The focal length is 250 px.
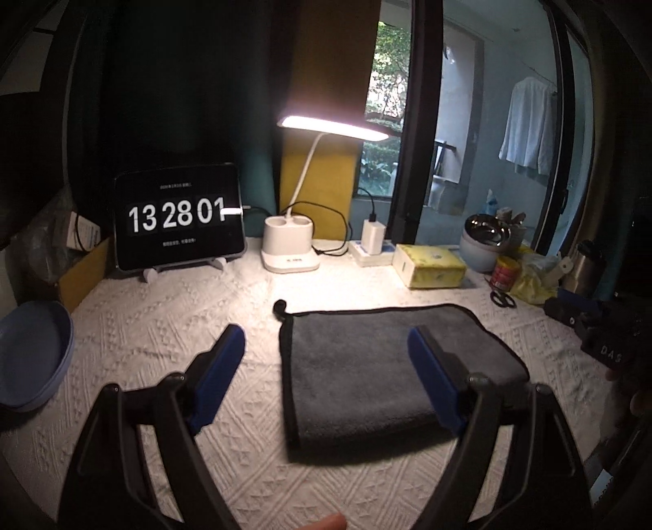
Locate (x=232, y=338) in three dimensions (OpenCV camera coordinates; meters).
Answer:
(-0.039, 0.032, 0.099)

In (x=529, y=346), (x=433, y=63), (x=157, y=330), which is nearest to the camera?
(x=157, y=330)

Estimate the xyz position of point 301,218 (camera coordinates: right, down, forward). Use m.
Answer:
(-0.043, -0.086, 0.477)

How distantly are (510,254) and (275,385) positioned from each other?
613mm

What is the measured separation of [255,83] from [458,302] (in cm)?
53.1

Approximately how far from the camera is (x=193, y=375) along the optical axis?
2.85 inches

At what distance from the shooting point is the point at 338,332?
12.10 inches

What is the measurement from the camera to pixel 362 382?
0.24 meters

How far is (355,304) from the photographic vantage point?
379 mm

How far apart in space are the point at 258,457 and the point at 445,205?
8.153ft

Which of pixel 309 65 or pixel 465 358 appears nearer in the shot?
pixel 465 358

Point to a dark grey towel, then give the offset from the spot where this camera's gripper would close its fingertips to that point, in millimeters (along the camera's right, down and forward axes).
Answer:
(391, 367), offset (77, 84, 128)

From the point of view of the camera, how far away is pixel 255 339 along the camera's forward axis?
0.941 feet

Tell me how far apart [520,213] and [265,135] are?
66.2 centimetres

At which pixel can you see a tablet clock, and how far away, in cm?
(179,222), 38.9 cm

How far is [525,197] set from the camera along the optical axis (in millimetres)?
1596

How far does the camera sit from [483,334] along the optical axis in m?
0.31

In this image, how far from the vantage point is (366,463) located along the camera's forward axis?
0.532 feet

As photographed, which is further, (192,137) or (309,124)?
(192,137)

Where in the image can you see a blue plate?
[31, 359]
